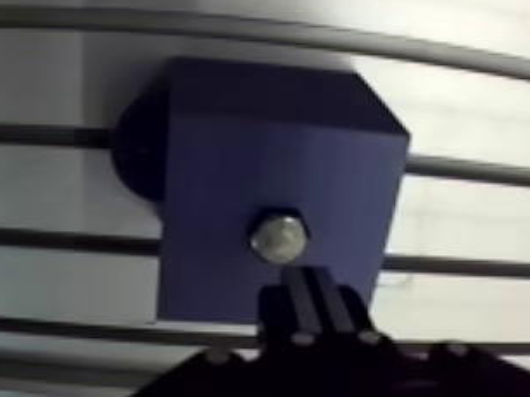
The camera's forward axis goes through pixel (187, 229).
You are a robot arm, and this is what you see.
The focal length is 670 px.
What is the position of the bolt in m, measured from the camera along the axes x forward, y left, z up?

[0.206, -0.028, -0.003]

